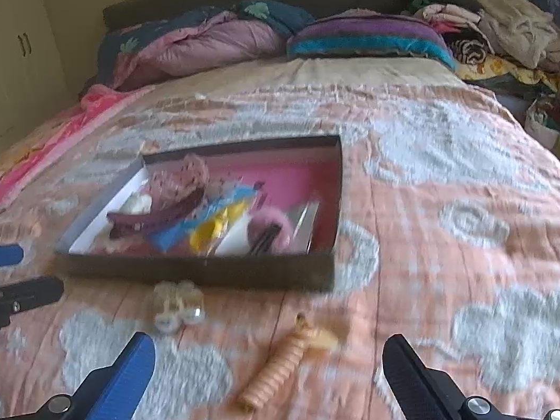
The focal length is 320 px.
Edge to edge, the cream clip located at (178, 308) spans 4.1 centimetres.
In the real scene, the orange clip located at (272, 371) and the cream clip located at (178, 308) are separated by 9.3 centimetres, point to point.
